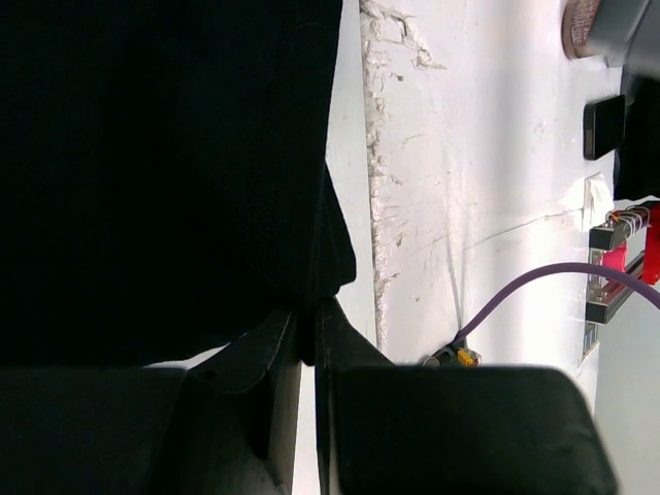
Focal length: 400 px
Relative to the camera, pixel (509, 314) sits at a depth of 43.7 centimeters.
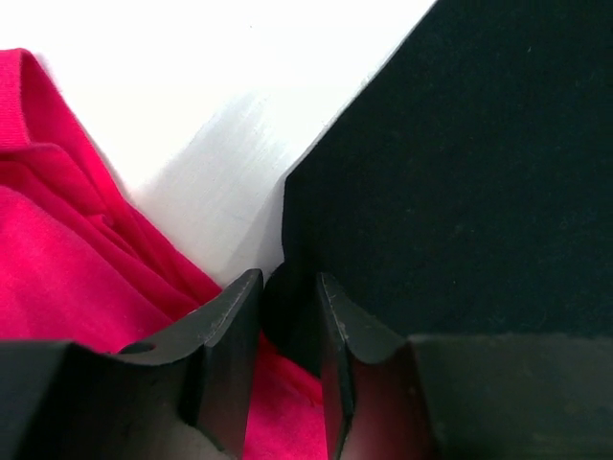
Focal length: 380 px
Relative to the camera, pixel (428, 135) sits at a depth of 14.0 centimeters.
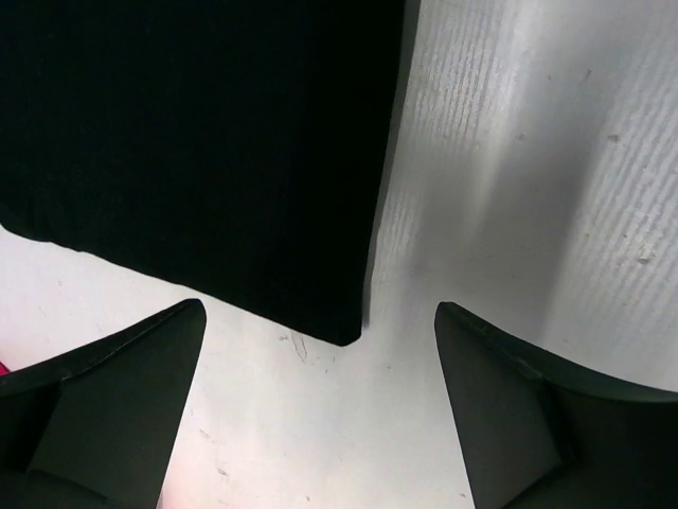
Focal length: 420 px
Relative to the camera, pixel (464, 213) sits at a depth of 14.5 centimeters.
